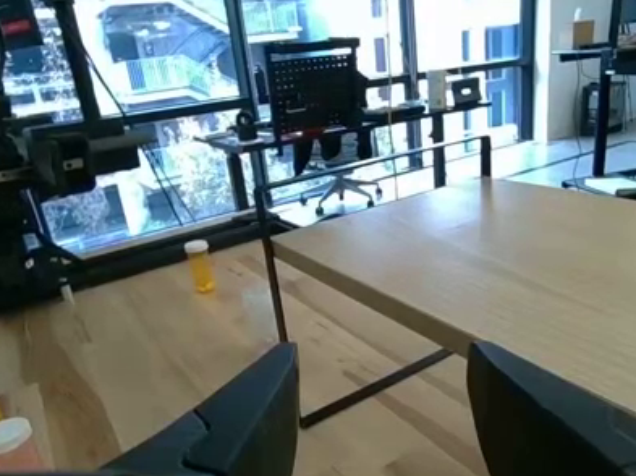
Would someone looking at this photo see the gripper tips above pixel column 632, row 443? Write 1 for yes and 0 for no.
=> 1
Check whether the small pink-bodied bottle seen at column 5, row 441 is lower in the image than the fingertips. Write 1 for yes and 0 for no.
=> 1
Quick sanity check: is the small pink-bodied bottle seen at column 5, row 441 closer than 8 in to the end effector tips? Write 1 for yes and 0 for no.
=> 0
